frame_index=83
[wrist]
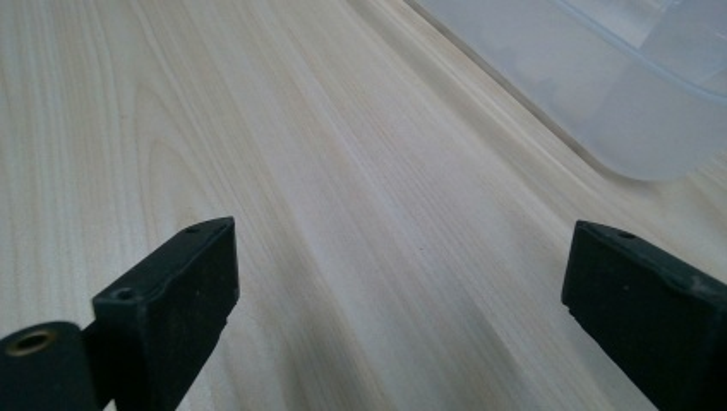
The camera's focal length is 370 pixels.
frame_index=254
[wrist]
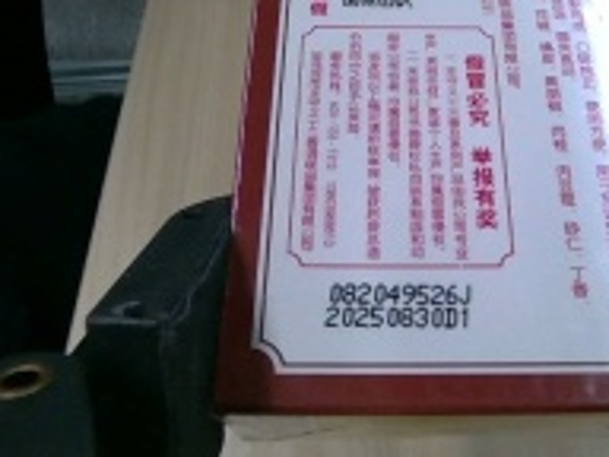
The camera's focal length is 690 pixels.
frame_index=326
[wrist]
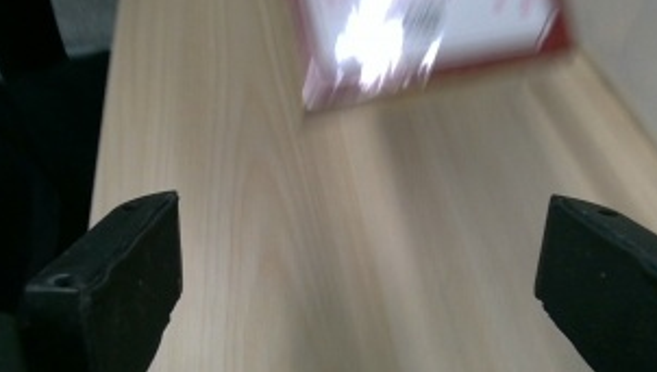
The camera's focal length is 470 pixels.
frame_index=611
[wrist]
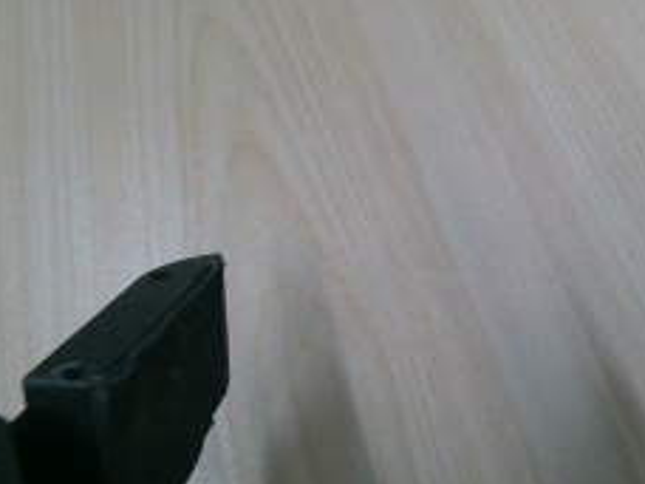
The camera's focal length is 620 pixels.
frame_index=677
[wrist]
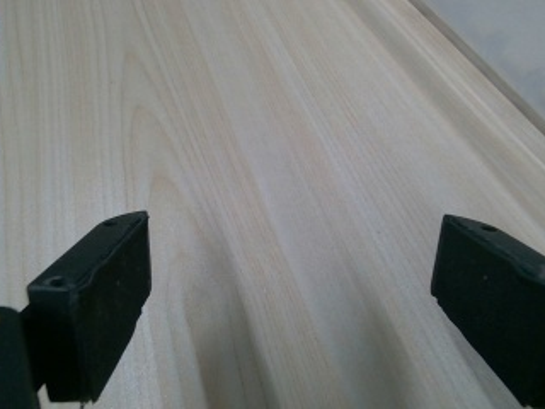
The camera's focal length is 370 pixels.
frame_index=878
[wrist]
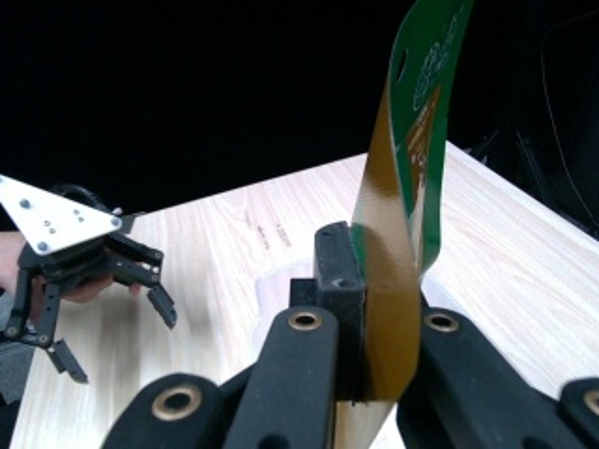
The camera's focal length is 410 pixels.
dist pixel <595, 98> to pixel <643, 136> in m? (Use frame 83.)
~0.021 m.
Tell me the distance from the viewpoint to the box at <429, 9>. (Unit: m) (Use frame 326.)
~0.144 m.
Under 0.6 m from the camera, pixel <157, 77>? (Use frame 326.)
Yes.
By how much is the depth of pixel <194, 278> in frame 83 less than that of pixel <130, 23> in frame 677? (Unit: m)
0.138 m.
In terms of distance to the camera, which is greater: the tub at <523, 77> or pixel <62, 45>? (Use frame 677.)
Pixel <62, 45>.
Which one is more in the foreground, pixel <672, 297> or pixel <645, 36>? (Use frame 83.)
Pixel <672, 297>.
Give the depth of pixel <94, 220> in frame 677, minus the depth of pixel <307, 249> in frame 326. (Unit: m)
-0.029 m.
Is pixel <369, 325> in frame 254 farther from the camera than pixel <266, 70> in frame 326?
No.
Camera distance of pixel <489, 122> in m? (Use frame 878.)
~1.418 m.
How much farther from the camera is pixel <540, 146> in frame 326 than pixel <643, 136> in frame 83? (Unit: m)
0.066 m.
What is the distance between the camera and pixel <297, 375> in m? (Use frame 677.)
~0.115 m.
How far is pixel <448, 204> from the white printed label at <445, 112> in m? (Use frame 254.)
~0.013 m.
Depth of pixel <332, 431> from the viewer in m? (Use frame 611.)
~0.115 m.
